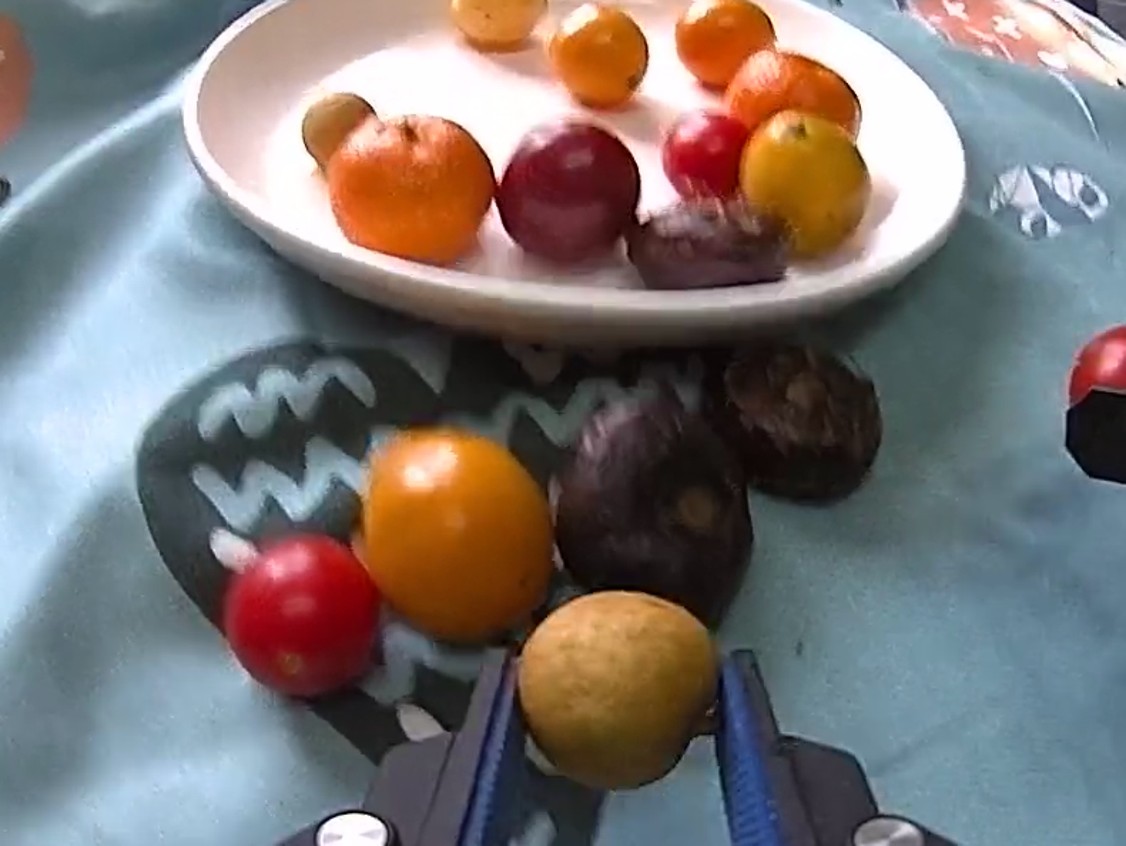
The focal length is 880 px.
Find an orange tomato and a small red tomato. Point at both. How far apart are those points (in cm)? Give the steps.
Orange tomato: pixel (453, 539), depth ~ 15.5 cm
Small red tomato: pixel (302, 604), depth ~ 14.8 cm
Offset across the image ~ 2.9 cm
Depth offset = 15.5 - 14.8 = 0.7 cm
Distance = sqrt(offset across the image**2 + depth offset**2) = sqrt(2.9**2 + 0.7**2) = 3.0 cm
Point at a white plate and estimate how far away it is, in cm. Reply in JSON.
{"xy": [367, 30], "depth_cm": 30.5}
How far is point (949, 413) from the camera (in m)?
0.224
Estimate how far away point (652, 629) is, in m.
0.115
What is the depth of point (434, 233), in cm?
21.6
